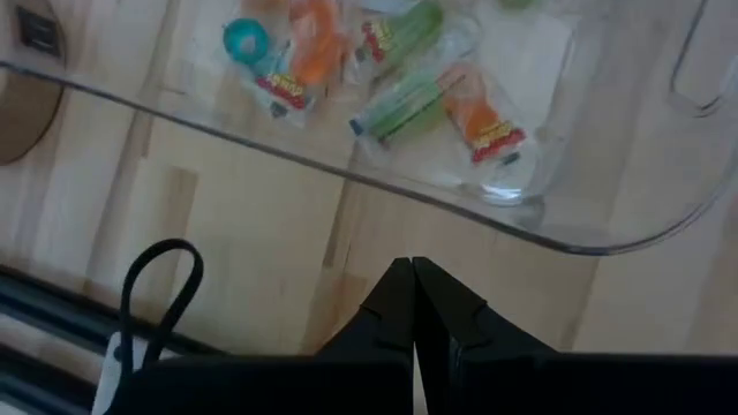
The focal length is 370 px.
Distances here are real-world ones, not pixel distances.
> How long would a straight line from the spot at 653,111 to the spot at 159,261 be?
294 millimetres.
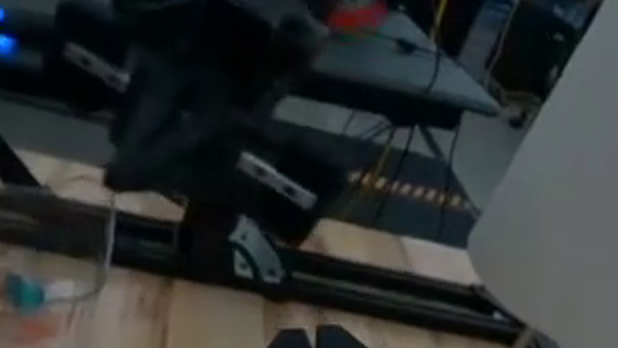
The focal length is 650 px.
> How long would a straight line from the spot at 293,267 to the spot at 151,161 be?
426 millimetres.
